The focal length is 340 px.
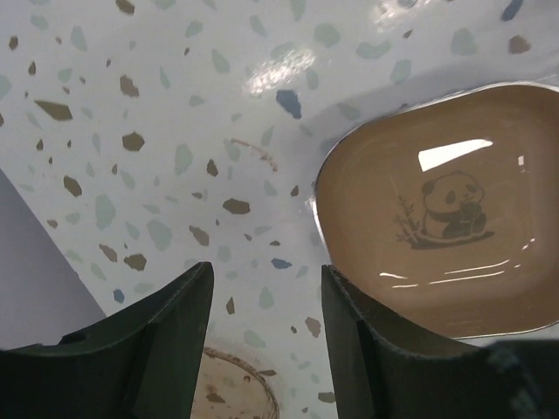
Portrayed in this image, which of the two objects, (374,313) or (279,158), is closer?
(374,313)

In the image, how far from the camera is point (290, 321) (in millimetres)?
284

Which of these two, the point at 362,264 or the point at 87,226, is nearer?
the point at 362,264

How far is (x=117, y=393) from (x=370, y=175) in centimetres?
18.5

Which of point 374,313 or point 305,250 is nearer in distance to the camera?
point 374,313

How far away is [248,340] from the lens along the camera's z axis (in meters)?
0.303

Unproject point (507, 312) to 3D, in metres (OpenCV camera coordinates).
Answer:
(0.136, 0.062, 0.206)

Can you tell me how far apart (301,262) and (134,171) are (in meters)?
0.148

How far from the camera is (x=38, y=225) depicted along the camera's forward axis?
30.9 cm

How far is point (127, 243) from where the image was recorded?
292 millimetres

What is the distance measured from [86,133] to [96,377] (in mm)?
256

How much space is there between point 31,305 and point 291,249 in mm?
239

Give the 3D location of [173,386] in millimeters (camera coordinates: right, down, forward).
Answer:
(-31, 48, 93)

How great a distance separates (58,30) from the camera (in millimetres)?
234

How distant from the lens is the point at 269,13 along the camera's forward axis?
0.202 meters

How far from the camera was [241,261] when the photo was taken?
0.894 feet

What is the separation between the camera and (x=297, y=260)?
0.261m
